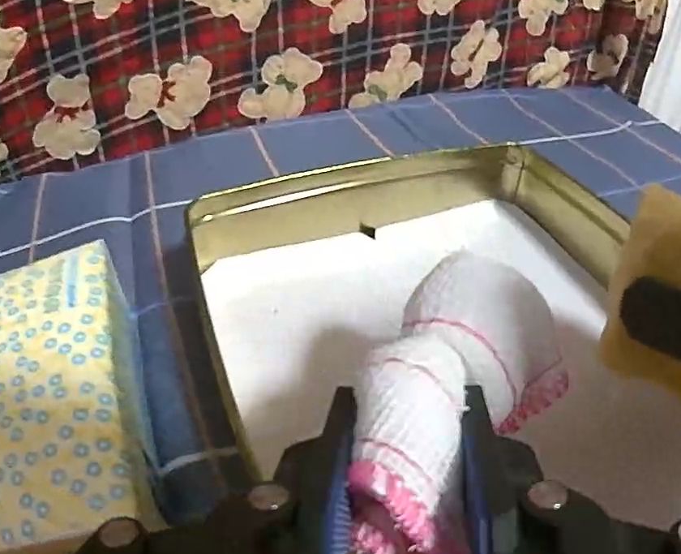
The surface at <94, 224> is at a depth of thirty centimetres.
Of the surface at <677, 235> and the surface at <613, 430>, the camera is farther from the surface at <613, 430>.
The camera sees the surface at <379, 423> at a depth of ten centimetres.
